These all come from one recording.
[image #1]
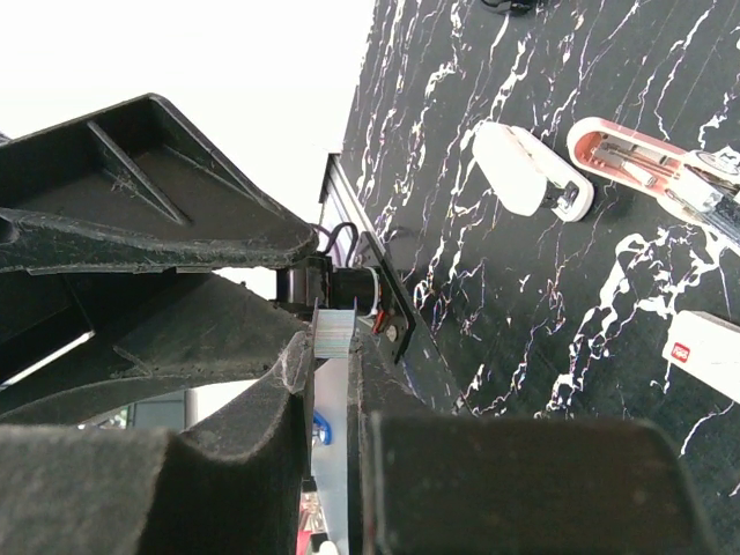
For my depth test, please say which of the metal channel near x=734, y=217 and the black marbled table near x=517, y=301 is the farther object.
The black marbled table is more distant.
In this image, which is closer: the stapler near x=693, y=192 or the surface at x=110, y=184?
The surface at x=110, y=184, it seems.
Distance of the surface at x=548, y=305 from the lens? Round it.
The camera is 0.36 m from the surface at x=548, y=305.
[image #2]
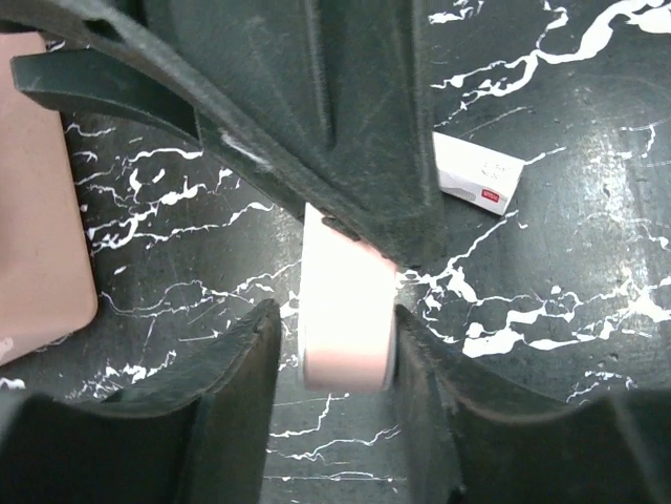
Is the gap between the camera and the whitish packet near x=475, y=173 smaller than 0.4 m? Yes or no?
Yes
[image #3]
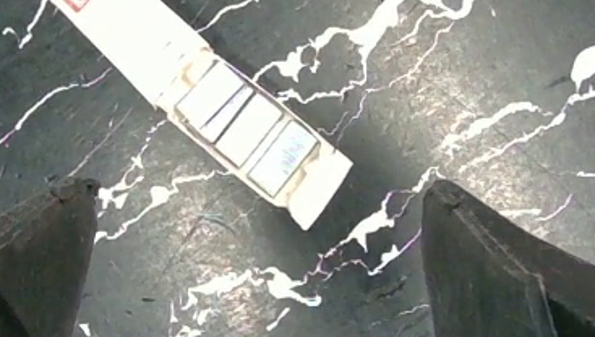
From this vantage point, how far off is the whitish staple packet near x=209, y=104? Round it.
It's about 0.25 m away.
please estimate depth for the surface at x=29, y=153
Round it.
Looks like 0.27 m.
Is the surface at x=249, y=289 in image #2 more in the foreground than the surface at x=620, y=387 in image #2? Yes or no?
No
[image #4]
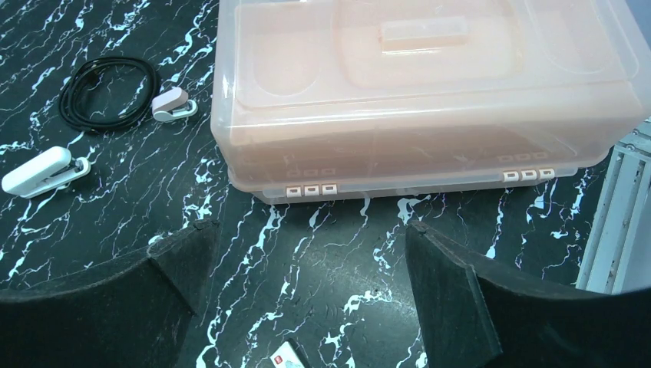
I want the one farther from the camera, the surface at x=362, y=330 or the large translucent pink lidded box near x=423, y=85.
The surface at x=362, y=330, it's more distant.
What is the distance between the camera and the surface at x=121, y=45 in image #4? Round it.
Depth: 0.60 m.
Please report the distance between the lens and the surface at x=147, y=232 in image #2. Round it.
It's roughly 0.31 m from the lens.
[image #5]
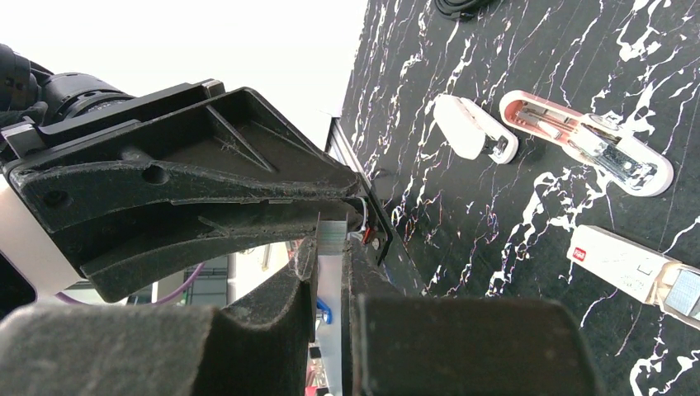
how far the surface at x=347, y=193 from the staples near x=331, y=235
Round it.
About 0.02 m apart.
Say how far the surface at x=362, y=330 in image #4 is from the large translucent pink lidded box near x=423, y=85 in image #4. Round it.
It comes to 0.30 m.
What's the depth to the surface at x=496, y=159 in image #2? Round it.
Estimated at 0.21 m.
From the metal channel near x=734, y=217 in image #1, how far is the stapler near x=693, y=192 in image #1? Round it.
Straight line: 0.02 m.
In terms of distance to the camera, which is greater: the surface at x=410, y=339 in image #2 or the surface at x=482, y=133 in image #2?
Farther: the surface at x=482, y=133 in image #2
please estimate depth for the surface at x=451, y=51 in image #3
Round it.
Its depth is about 0.25 m.
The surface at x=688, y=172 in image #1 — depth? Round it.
The camera is 0.24 m from the surface at x=688, y=172 in image #1.
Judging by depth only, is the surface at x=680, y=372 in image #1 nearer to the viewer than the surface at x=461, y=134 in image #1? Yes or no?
Yes
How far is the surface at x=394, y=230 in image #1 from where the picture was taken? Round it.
0.62 m, roughly.
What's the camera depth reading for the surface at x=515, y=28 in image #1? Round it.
Roughly 0.41 m.
